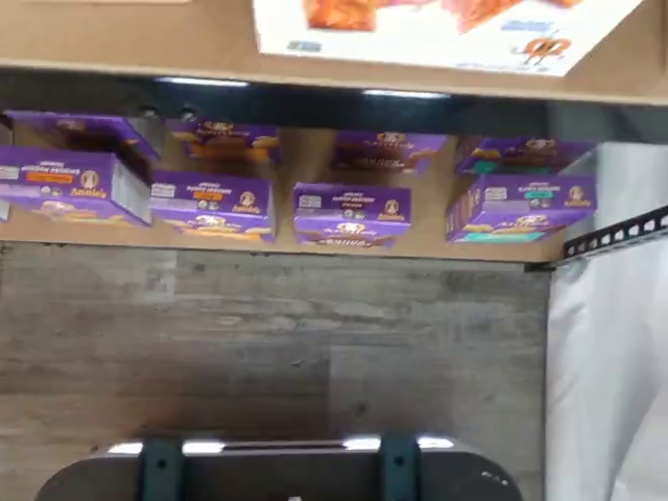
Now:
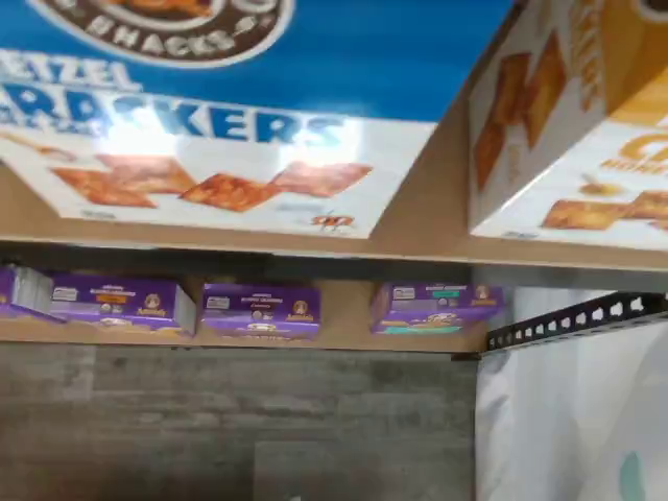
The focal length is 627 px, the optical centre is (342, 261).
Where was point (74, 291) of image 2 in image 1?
[172, 188]
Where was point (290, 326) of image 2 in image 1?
[380, 226]
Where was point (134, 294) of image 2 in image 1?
[229, 192]
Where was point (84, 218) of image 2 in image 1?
[285, 53]
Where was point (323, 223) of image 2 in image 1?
[533, 52]
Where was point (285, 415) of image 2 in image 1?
[359, 321]
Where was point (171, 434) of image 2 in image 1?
[251, 337]
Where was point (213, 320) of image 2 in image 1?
[305, 219]
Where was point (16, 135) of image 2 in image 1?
out of view
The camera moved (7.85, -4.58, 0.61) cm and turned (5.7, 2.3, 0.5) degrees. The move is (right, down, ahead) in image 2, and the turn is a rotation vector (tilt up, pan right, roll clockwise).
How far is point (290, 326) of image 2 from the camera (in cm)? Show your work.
Match in image 1: (380, 226)
Lens distortion: small
Corrected for the turn = (380, 226) rotated by (-5.7, -2.3, -0.5) degrees = (355, 288)
Shift in x = 355 - 290 = 65 px
Pixels from centre = 355 - 342 = 13 px
Depth = (focal length * move right - pixels from centre * move ahead) / shift = (627 * 7.85 - 13 * 0.61) / 65 = (4921.95 - 7.93) / 65 = 4914.02 / 65 = 75.6 cm
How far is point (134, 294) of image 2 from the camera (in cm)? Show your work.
Match in image 1: (229, 192)
Lens distortion: small
Corrected for the turn = (229, 192) rotated by (-5.7, -2.3, -0.5) degrees = (203, 255)
Shift in x = 203 - 134 = 69 px
Pixels from centre = 203 - 342 = -139 px
Depth = (focal length * move right - pixels from centre * move ahead) / shift = (627 * 7.85 - (-139) * 0.61) / 69 = (4921.95 - (-84.79)) / 69 = 5006.74 / 69 = 72.6 cm
